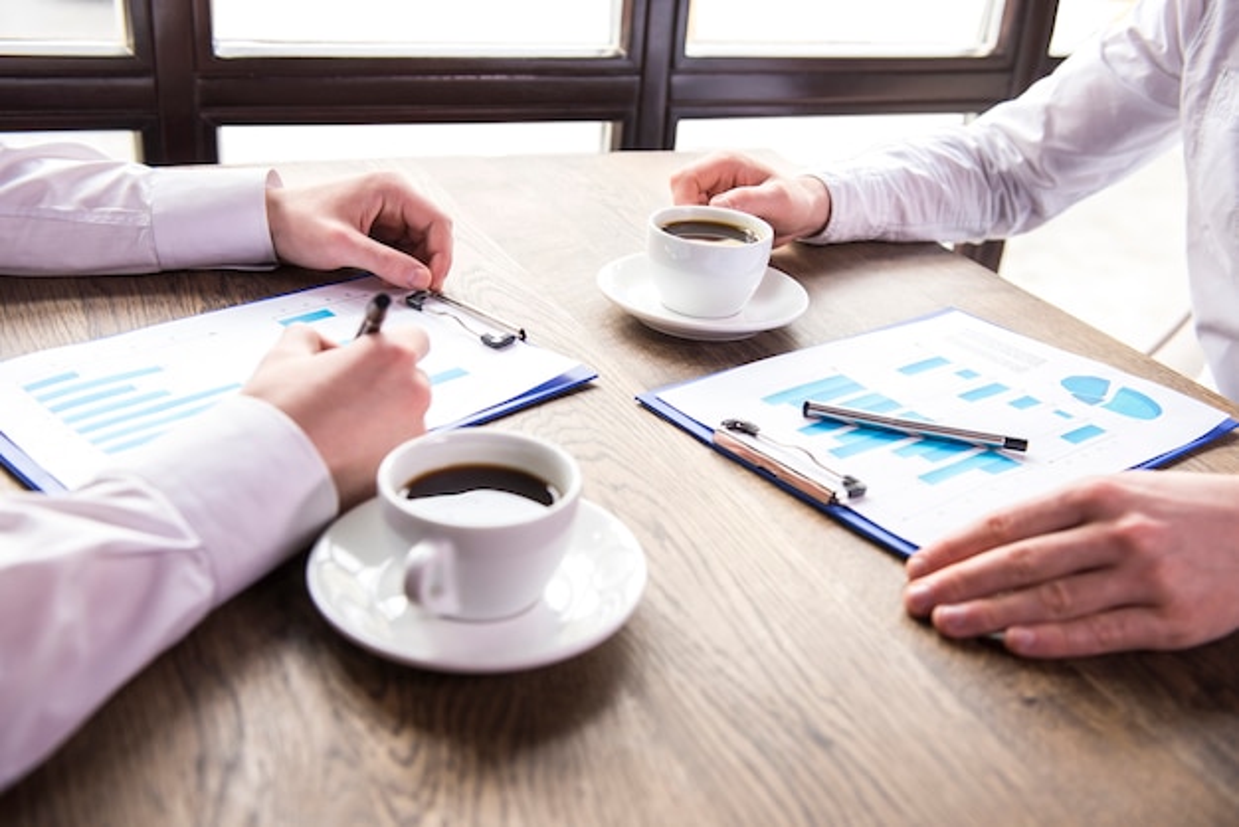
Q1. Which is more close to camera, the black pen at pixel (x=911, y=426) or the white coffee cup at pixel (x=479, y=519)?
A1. the white coffee cup

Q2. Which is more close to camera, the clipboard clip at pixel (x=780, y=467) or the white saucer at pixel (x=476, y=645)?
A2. the white saucer

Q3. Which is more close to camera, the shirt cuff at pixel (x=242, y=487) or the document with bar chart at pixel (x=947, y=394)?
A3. the shirt cuff

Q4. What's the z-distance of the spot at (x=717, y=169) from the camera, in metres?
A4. It's 1.290 m away.

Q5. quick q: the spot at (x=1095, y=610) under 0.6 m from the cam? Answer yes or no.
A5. no

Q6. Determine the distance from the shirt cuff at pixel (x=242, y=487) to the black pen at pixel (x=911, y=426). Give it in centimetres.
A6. Straight line: 37.8 cm.

